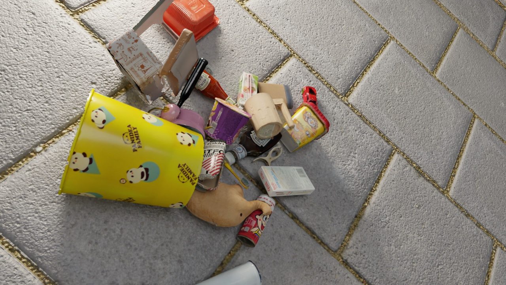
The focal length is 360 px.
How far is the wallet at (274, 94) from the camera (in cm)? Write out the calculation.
Edge pixels: (258, 82), (292, 100)
Physical size ≈ 12.4 cm
Size in the image = sqrt((292 - 258)^2 + (100 - 82)^2) = 38 px
Distance from the camera = focal length * physical size / size in the image = 360 * 12.4 / 38 = 117.5 cm
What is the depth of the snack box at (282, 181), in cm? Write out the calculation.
Edge pixels: (261, 181), (311, 181)
Physical size ≈ 13.7 cm
Size in the image = 311 - 261 = 50 px
Distance from the camera = focal length * physical size / size in the image = 360 * 13.7 / 50 = 98.6 cm
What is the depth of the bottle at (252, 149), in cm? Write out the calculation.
Edge pixels: (231, 164), (279, 132)
Physical size ≈ 16.6 cm
Size in the image = sqrt((279 - 231)^2 + (164 - 132)^2) = 58 px
Distance from the camera = focal length * physical size / size in the image = 360 * 16.6 / 58 = 103.0 cm
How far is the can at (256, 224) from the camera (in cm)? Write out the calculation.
Edge pixels: (269, 196), (243, 244)
Physical size ≈ 14.3 cm
Size in the image = sqrt((269 - 243)^2 + (244 - 196)^2) = 55 px
Distance from the camera = focal length * physical size / size in the image = 360 * 14.3 / 55 = 93.6 cm
